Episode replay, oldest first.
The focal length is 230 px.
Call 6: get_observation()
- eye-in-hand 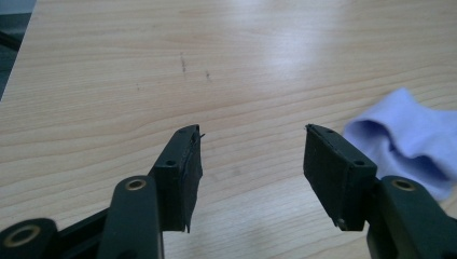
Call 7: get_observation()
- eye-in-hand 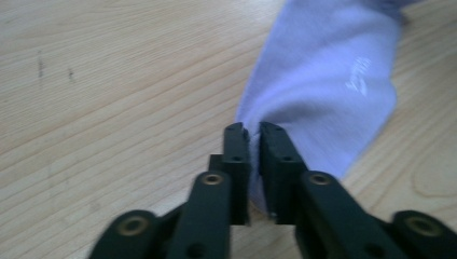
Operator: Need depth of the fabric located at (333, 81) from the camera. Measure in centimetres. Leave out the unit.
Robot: 12.7
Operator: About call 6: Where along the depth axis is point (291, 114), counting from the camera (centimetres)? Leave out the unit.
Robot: 20.2
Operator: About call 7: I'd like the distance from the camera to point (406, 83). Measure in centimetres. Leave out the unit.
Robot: 14.0
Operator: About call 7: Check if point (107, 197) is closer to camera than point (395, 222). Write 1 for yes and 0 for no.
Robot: 0
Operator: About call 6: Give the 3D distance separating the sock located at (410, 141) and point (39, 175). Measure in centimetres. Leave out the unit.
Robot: 26.3
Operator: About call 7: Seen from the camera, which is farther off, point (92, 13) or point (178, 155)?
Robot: point (92, 13)
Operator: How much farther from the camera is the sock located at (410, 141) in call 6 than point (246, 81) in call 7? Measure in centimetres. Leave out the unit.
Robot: 2.4
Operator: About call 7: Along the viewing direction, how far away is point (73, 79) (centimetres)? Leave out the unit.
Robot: 16.4
